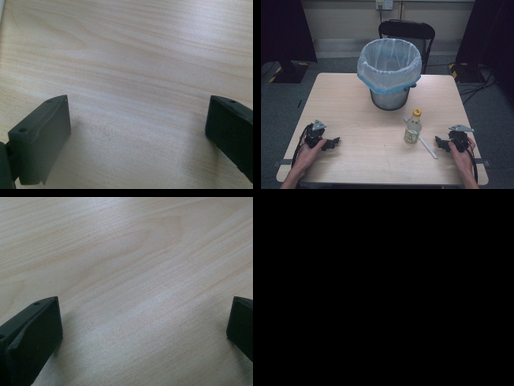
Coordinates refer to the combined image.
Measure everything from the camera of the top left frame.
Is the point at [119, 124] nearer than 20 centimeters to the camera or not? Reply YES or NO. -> YES.
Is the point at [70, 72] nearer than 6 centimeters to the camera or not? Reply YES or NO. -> NO.
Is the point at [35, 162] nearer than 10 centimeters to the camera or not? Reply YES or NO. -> YES.
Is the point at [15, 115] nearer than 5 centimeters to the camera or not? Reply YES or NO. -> NO.
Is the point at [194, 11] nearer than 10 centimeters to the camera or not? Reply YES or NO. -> NO.
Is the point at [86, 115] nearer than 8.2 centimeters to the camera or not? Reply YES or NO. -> NO.
